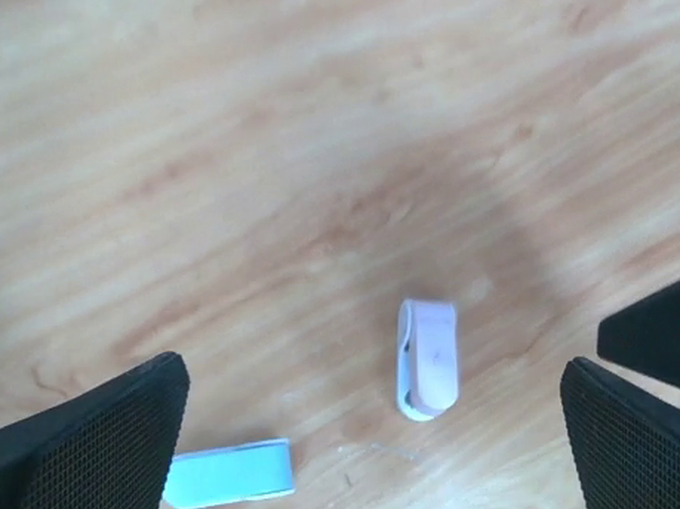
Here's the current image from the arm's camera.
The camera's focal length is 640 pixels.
Query: Is the spot at pixel (532, 73) nearer the camera than the stapler at (427, 357) is? Return a boolean.
Result: false
Query: What distance separates the spot at pixel (525, 449) from the stapler at (427, 357) (millimetres)? Answer in a sentence.
Result: The real-world distance between the spot at pixel (525, 449) and the stapler at (427, 357) is approximately 89 mm.
Query: Measure the straight-line distance from the spot at pixel (325, 227) to the spot at pixel (532, 73). Use millimetres. Answer in a sentence.
Result: From the spot at pixel (325, 227) to the spot at pixel (532, 73) it is 187 mm.
Query: Say the depth of the spot at pixel (525, 449). Use millimetres. Answer in a sentence.
Result: In camera coordinates, the spot at pixel (525, 449) has a depth of 357 mm.
Query: If you measured from the camera, would the spot at pixel (457, 444) or the spot at pixel (609, 147) be closer? Answer in a sentence.
Result: From the camera's viewpoint, the closer of the spot at pixel (457, 444) and the spot at pixel (609, 147) is the spot at pixel (457, 444).
